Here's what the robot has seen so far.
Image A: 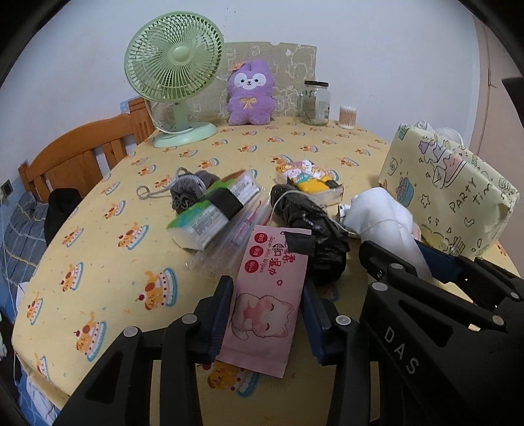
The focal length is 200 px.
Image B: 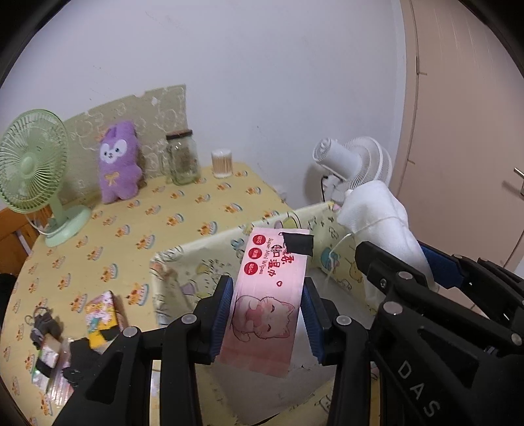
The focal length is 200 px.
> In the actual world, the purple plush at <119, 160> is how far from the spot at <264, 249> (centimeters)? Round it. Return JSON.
{"answer_cm": 50}
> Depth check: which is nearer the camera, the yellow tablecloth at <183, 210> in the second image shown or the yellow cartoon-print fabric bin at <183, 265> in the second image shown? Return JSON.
{"answer": "yellow cartoon-print fabric bin"}
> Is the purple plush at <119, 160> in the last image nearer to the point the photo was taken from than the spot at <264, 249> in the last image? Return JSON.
{"answer": false}
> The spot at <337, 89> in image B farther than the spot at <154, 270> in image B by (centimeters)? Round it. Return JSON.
{"answer_cm": 49}
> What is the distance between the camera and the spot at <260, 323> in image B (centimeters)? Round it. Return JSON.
{"answer_cm": 10}
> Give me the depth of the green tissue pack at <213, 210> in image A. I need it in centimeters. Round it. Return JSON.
{"answer_cm": 14}
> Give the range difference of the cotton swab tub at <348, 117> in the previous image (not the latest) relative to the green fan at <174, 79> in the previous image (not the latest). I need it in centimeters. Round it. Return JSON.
{"answer_cm": 23}
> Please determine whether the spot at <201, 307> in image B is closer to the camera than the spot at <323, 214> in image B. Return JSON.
{"answer": true}
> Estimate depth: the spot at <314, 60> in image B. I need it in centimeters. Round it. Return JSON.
{"answer_cm": 52}
